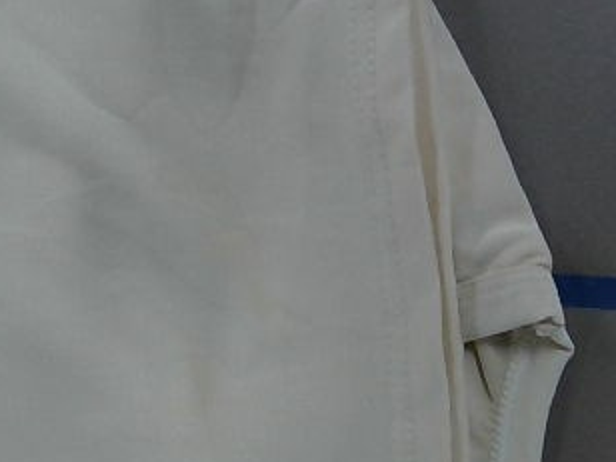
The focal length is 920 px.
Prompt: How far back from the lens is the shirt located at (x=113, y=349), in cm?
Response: 30.3 centimeters

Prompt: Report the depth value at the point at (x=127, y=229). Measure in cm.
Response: 30.5 centimeters

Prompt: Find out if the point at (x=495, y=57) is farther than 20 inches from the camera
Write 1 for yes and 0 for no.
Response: 0

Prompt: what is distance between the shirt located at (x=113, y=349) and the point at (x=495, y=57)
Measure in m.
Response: 0.154 meters

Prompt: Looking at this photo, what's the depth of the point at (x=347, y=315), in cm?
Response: 28.8 centimeters

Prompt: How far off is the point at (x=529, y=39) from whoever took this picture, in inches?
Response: 11.4 inches

